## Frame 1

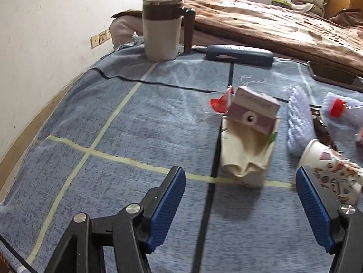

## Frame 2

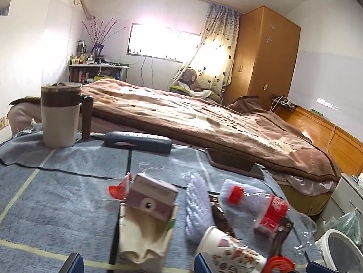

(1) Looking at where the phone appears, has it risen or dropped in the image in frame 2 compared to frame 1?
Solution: Dropped.
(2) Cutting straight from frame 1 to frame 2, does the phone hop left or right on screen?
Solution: Left.
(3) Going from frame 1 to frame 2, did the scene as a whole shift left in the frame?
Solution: Yes.
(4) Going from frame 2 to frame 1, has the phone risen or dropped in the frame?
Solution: Risen.
